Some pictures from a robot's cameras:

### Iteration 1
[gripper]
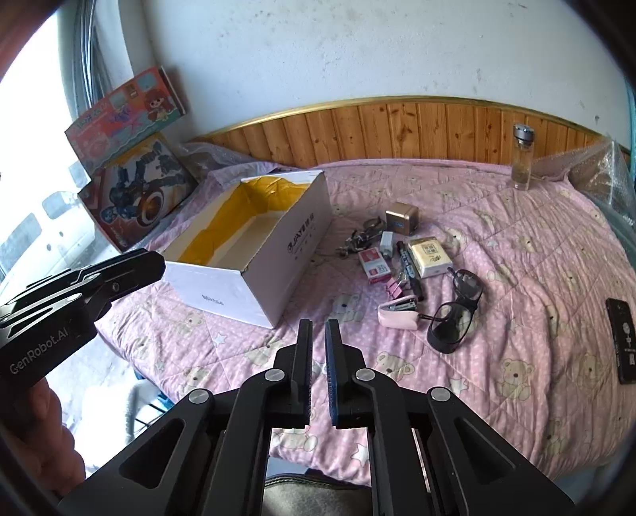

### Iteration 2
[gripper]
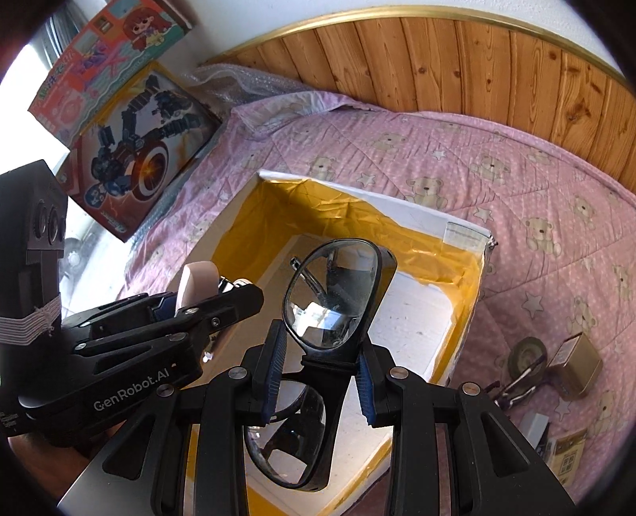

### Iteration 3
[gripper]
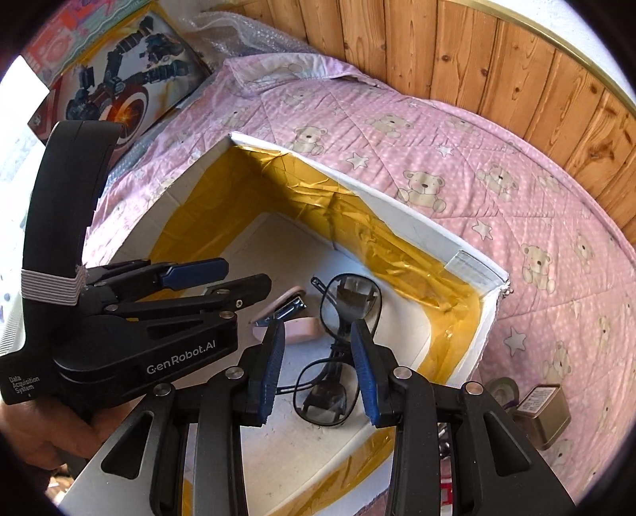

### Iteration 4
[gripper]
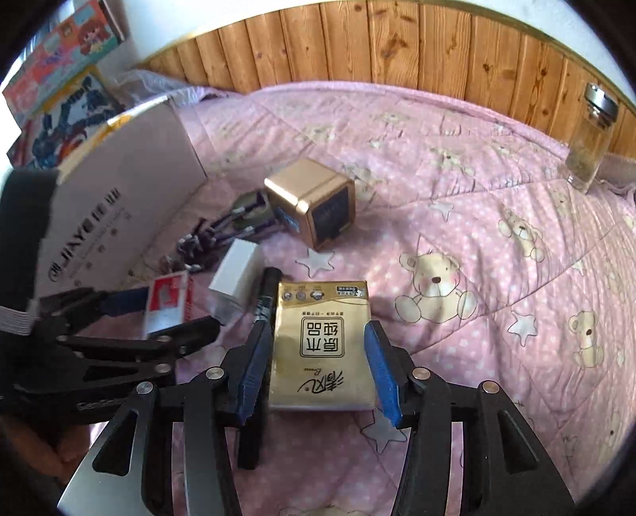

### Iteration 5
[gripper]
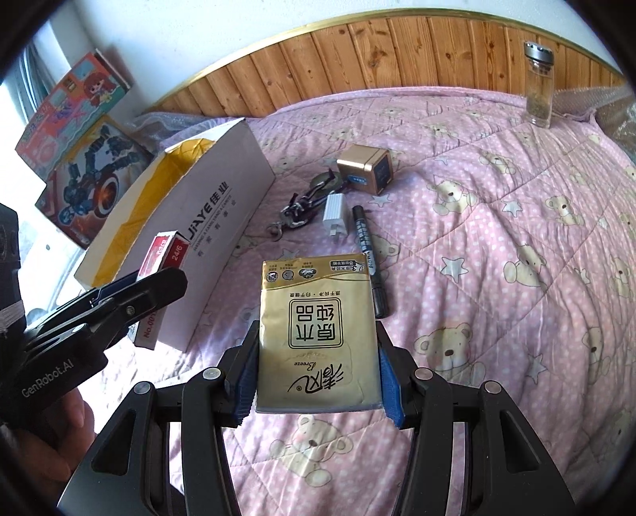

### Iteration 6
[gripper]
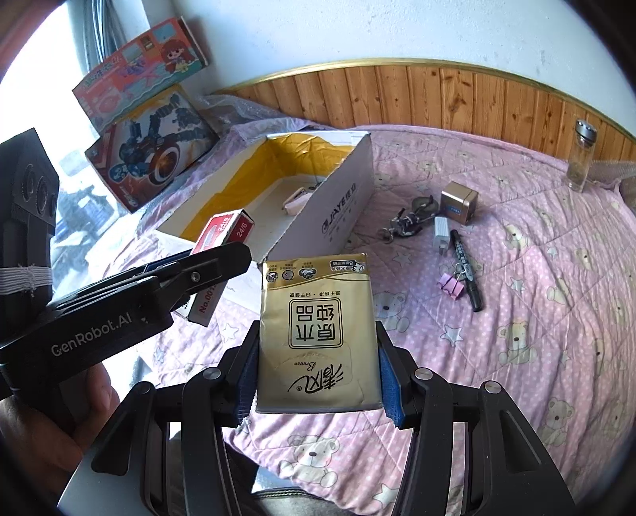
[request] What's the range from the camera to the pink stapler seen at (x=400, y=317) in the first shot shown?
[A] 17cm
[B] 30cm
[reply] B
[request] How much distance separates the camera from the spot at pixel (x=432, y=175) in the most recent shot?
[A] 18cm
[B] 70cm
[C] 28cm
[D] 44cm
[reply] D
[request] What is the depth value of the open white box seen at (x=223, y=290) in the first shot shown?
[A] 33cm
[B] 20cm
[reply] A
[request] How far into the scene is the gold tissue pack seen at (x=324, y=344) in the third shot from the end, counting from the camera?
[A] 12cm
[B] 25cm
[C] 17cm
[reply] A
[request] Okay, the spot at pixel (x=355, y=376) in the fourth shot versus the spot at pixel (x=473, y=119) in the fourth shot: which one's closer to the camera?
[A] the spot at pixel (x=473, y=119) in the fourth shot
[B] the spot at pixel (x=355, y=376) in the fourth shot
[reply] B
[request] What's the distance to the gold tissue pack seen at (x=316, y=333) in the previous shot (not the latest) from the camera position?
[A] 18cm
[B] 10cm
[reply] B
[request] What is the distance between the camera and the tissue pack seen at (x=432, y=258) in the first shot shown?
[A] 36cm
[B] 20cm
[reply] A
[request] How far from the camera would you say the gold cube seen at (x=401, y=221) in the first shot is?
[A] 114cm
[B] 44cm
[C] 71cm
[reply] B
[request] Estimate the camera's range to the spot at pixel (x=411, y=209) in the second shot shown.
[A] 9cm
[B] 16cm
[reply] B
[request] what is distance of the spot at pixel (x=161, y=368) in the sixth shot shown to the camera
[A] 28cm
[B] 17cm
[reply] A
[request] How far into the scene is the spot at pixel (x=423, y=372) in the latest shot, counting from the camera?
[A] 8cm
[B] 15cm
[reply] A
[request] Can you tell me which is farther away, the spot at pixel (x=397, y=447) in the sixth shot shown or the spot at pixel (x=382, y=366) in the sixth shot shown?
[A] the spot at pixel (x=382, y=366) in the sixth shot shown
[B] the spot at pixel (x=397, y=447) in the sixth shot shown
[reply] B
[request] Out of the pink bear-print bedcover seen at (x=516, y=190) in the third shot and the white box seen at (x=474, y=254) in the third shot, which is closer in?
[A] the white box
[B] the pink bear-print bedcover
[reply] A
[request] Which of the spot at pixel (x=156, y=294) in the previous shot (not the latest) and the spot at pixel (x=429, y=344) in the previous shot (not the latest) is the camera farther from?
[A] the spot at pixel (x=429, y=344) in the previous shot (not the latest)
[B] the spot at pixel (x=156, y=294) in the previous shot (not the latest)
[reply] A
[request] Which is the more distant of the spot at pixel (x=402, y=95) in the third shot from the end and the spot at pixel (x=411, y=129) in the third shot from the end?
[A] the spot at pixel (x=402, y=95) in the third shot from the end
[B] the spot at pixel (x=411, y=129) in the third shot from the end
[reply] A
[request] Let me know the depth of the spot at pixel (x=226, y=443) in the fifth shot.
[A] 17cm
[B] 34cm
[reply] A
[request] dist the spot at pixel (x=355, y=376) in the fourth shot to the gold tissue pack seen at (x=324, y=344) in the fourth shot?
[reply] 2cm.
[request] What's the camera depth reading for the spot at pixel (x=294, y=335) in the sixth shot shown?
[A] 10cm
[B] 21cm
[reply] A
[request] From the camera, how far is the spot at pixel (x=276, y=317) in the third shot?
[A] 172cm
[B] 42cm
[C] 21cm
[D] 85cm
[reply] C
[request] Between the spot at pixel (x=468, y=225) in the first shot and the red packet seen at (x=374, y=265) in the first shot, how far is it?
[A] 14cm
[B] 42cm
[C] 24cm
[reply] C
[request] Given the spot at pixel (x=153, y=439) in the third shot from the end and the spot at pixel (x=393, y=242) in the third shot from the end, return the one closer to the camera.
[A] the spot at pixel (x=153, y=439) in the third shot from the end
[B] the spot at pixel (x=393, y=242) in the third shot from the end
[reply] A
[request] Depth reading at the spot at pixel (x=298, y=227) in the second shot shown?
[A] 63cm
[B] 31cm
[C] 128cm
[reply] B
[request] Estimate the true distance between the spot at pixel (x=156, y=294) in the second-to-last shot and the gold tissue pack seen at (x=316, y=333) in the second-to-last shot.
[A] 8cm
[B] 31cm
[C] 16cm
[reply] A
